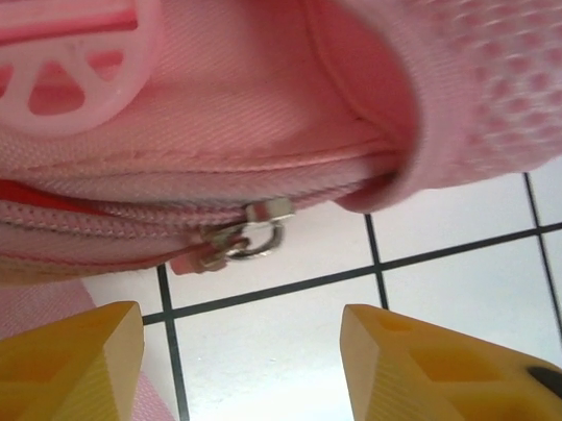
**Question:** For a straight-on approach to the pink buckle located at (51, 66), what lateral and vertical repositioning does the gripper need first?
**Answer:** left by 37 mm and up by 56 mm

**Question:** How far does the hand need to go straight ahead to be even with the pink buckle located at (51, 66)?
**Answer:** about 10 mm

